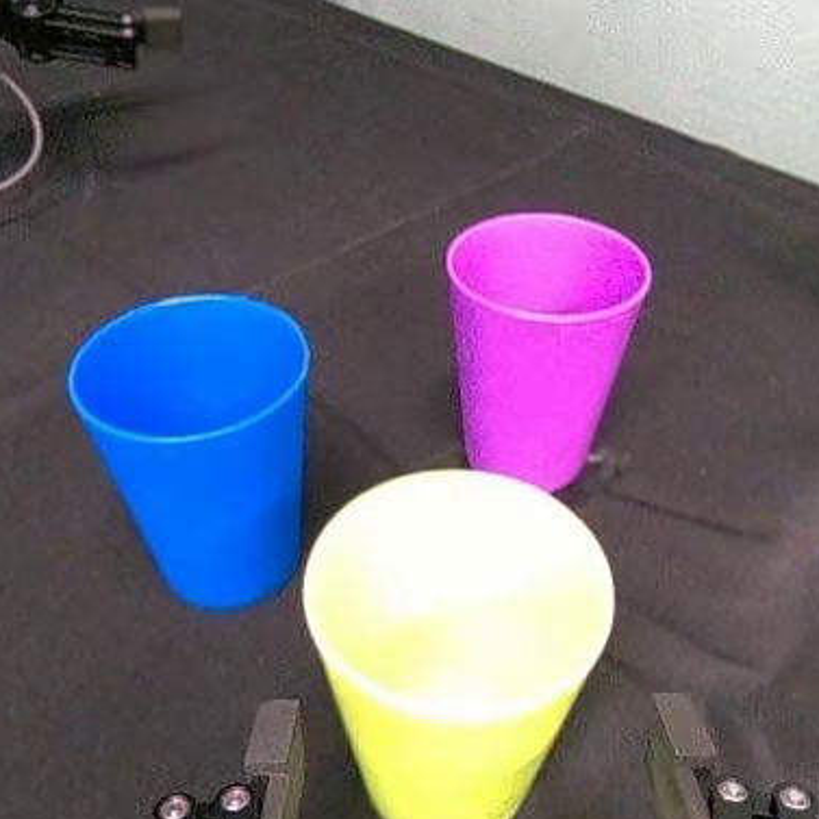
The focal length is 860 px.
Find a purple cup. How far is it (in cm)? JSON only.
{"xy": [550, 287], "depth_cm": 30.6}
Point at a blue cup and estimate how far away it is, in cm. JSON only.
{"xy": [187, 385], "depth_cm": 26.6}
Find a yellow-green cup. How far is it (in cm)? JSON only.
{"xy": [459, 591], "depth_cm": 21.3}
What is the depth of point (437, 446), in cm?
32.7
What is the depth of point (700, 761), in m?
0.16
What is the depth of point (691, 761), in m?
0.16
